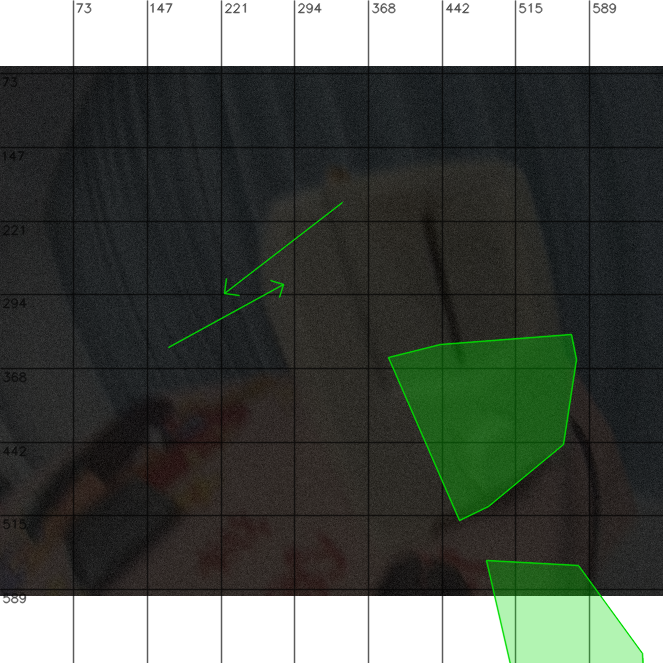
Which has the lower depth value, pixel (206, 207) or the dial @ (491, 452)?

dial @ (491, 452)

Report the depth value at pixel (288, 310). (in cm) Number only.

11.6

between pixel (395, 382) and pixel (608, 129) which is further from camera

pixel (608, 129)

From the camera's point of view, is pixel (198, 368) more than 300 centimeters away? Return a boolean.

false

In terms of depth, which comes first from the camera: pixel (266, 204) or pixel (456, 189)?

pixel (456, 189)

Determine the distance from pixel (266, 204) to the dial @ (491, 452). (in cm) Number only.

116.5

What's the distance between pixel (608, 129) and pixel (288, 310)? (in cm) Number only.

89.0

